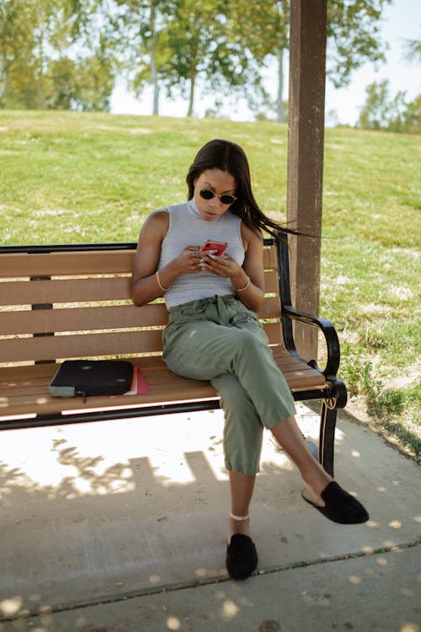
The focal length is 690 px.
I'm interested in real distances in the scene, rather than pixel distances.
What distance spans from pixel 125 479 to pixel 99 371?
29.9 inches

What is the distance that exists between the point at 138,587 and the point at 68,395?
0.82 meters

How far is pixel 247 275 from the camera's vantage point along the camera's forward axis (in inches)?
141

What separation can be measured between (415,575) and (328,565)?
1.11ft

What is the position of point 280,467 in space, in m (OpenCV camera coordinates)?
(0.38, 0.81, 3.68)

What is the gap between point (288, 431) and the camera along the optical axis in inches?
106

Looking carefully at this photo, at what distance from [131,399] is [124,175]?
8.90 meters

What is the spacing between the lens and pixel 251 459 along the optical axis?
2697 mm

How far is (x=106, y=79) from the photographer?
34250 mm

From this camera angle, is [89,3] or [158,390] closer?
[158,390]

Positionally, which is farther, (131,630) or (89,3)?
(89,3)

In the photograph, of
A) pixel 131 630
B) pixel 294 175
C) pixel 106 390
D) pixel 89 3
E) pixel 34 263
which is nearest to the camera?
pixel 131 630

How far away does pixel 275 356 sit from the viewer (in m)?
3.67

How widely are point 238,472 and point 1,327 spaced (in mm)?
1481

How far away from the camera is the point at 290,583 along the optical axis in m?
2.68

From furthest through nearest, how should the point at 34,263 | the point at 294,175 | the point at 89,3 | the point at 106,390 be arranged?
1. the point at 89,3
2. the point at 294,175
3. the point at 34,263
4. the point at 106,390

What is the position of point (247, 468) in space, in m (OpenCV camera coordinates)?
(0.14, 0.60, 2.69)

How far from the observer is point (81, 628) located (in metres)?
2.44

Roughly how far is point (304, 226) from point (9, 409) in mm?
2250

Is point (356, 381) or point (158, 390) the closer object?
point (158, 390)

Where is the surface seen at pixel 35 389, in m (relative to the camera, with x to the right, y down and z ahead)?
(-0.78, 0.33, 3.07)

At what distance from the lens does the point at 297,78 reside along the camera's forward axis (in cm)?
409

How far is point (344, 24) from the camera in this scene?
21500 mm
